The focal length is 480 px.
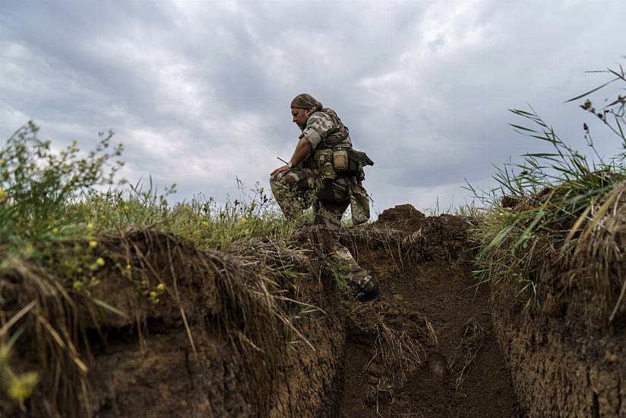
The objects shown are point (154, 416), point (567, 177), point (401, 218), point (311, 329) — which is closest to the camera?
point (154, 416)

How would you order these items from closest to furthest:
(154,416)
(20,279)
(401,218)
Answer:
1. (20,279)
2. (154,416)
3. (401,218)

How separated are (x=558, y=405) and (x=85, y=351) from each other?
271 centimetres

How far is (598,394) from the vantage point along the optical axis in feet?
8.15

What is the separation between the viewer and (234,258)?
2578mm

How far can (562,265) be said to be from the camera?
277cm

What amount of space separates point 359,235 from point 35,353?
4.00m

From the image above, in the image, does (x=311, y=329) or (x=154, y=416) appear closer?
(x=154, y=416)

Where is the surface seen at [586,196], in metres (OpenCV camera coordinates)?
(1.61, -0.07, 2.80)

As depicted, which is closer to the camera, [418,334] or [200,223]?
[200,223]

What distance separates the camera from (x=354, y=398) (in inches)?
157

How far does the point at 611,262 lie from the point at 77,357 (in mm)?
2385

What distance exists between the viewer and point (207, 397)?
214 centimetres

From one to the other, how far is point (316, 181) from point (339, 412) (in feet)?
7.90

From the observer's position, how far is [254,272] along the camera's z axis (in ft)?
8.47

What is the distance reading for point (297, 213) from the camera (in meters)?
4.30

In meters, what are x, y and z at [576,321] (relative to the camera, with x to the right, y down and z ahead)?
(1.50, 0.64, 2.71)

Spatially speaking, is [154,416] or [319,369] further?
[319,369]

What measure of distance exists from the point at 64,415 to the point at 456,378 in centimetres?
338

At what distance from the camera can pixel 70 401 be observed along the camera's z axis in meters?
1.61

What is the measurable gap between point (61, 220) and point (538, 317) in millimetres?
2952

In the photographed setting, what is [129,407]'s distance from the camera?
184 centimetres

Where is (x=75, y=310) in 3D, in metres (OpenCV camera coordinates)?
(-0.83, 0.35, 1.65)
